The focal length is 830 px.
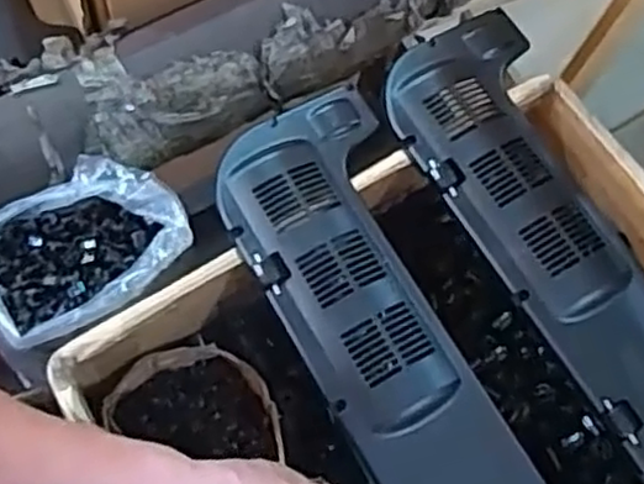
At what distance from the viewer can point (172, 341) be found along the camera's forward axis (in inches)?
29.25

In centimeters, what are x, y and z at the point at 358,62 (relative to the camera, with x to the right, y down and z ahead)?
(3.5, -17.5, 79.5)

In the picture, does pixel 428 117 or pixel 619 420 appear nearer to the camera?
pixel 619 420

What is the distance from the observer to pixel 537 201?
702 millimetres

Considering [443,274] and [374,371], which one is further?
[443,274]

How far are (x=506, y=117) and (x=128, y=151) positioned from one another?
13.27 inches

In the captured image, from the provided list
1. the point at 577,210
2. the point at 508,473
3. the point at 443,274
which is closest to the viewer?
the point at 508,473

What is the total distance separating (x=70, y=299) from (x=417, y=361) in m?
0.288

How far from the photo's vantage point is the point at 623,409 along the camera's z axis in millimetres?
656

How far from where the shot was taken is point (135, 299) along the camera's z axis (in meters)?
0.675

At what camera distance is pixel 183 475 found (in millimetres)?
508

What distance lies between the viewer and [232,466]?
0.528 metres

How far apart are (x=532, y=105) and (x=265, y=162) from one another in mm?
272

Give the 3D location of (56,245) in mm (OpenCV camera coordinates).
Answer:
(-230, 2, 711)

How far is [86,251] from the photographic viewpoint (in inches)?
27.92

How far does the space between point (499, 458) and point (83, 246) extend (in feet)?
1.246

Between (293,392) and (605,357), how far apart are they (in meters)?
0.275

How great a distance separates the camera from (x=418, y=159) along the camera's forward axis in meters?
0.718

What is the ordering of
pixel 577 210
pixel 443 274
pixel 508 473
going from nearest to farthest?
pixel 508 473, pixel 577 210, pixel 443 274

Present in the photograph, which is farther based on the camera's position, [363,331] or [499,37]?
[499,37]

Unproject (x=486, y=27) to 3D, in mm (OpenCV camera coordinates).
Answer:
(155, -202, 776)

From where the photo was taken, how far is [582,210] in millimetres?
711

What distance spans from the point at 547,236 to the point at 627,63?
5.359 feet
